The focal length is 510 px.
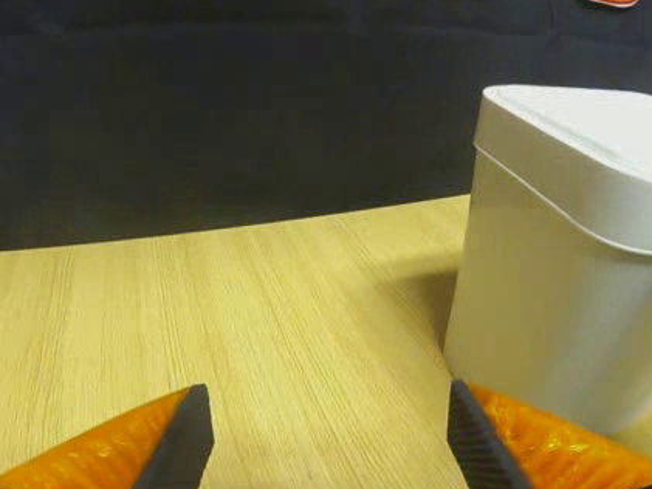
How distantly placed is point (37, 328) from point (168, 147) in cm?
27.8

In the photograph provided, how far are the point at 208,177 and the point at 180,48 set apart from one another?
0.611 feet

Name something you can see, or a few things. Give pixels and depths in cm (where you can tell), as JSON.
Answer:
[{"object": "pale wood-grain counter", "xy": [197, 327], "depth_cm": 50.0}, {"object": "squat desktop garbage bin", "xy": [592, 279]}, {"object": "black cloth wall", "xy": [197, 78], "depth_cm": 49.5}]

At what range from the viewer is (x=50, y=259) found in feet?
1.861

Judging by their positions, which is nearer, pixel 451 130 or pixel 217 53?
pixel 217 53

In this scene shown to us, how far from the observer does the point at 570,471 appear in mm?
96

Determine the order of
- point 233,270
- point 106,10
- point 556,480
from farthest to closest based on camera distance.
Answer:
point 233,270 → point 106,10 → point 556,480

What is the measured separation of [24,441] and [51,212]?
1.081 ft

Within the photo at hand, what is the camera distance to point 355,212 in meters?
0.707

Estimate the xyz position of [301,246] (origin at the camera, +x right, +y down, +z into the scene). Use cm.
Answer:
(-3.2, 0.4, 63.5)

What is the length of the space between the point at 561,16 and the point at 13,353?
0.843 m

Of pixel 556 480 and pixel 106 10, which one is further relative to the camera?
pixel 106 10

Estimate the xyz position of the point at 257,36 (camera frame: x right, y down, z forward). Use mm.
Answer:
(-73, -251, 482)

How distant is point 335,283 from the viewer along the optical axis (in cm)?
57.7

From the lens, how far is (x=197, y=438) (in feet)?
0.454

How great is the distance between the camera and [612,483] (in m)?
0.087

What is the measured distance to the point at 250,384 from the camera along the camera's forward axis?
0.440 meters

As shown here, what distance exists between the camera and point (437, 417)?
414 millimetres
